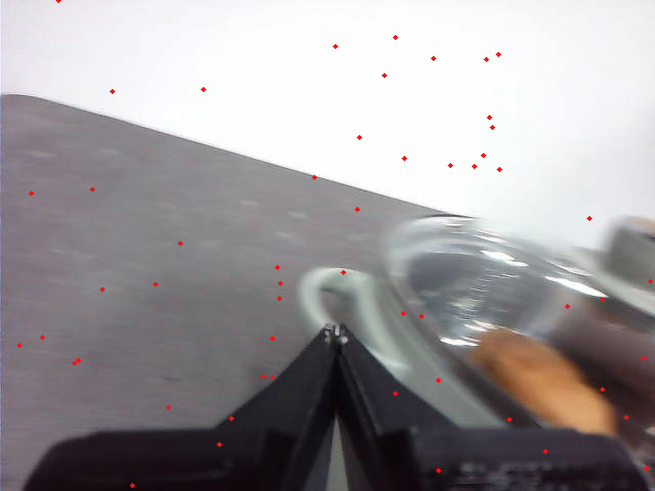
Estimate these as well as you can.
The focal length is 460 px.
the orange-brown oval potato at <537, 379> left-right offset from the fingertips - right 0.123 m
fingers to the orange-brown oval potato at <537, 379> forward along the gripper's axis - 0.122 m
